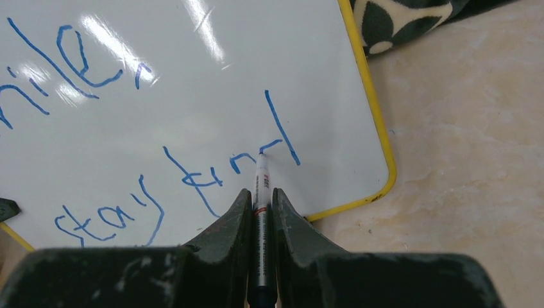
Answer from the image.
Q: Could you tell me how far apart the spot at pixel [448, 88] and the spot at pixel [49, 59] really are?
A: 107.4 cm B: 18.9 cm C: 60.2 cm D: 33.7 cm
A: D
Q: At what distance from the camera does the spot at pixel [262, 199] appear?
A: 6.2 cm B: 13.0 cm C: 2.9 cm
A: B
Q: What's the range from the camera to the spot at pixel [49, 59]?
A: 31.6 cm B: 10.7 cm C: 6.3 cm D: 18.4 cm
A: D
